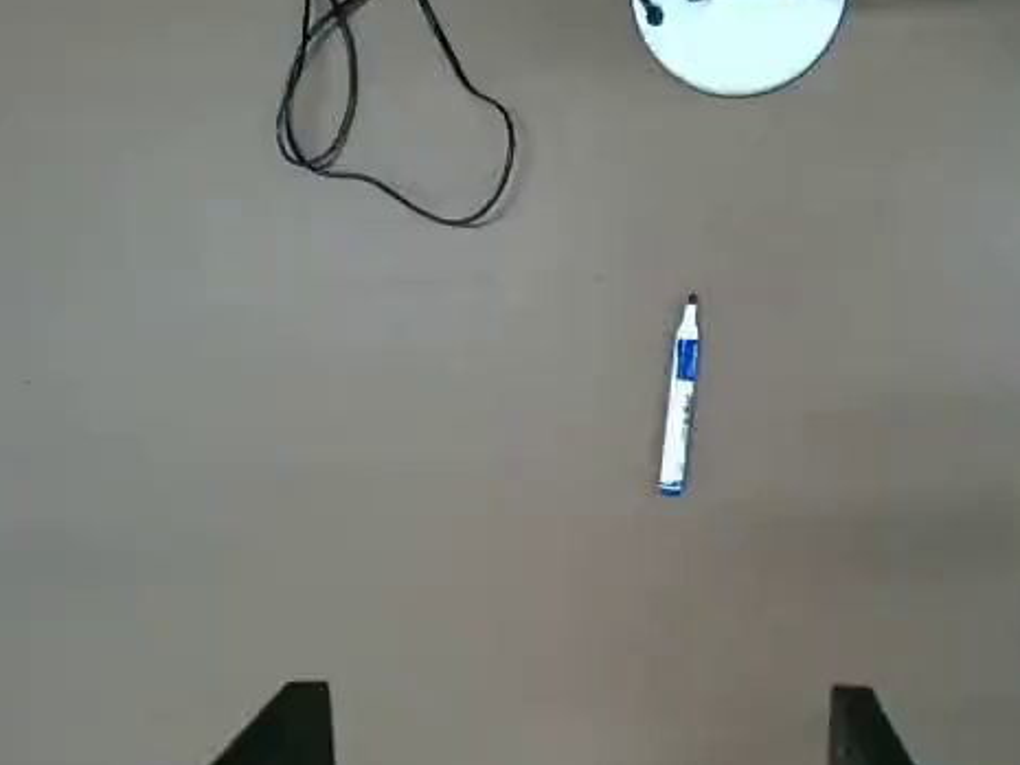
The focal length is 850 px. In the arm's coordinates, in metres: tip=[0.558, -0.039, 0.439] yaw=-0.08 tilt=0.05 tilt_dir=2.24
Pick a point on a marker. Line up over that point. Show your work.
Marker: at (687, 334)
Going straight down, the gripper lands at: (650, 436)
Gap right in the picture ~ 0.025 m
Gap up in the picture ~ 0.070 m
Picture right, in the arm's axes = (cos(yaw), sin(yaw)) = (cos(-0.08), sin(-0.08)) = (0.997, -0.080)
Picture up, in the arm's axes = (-sin(yaw), cos(yaw)) = (0.080, 0.997)
Move = gap right * picture right + gap up * picture up = 0.025 * (0.997, -0.080) + 0.070 * (0.080, 0.997) = (0.031, 0.068) m
New position = tip + move = (0.558, -0.039) + (0.031, 0.068) = (0.589, 0.029) m
Distance to move = sqrt(0.031**2 + 0.068**2) = 0.075 m
Lined up to begin with (within 0.02 m)? 0.075 >= 0.02, so no
